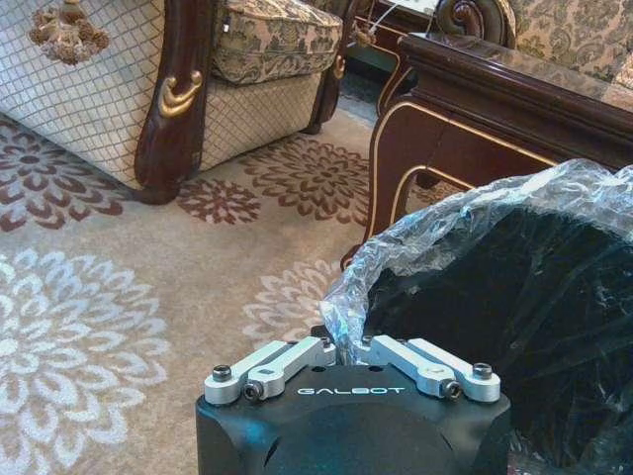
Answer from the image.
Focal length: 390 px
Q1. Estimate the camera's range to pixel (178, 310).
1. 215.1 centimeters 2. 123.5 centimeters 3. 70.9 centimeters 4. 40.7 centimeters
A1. 3

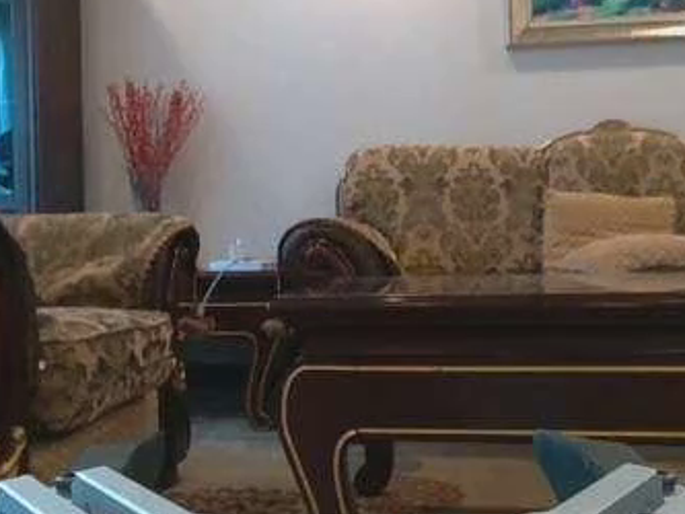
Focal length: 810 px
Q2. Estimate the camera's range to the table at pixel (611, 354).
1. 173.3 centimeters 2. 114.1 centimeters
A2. 2

